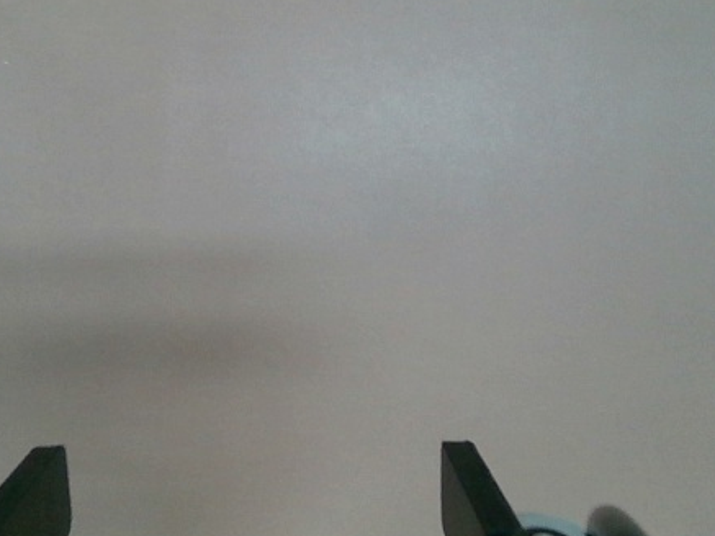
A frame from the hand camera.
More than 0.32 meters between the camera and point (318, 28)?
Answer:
yes
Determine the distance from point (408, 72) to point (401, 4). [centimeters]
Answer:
Roughly 6.4 centimeters in a straight line.
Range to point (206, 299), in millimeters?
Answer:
The depth is 605 millimeters.
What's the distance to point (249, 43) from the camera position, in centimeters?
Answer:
It's 57.2 centimeters away.
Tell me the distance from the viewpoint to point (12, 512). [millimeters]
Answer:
Looks like 117 millimeters.
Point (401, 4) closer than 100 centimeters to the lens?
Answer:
yes
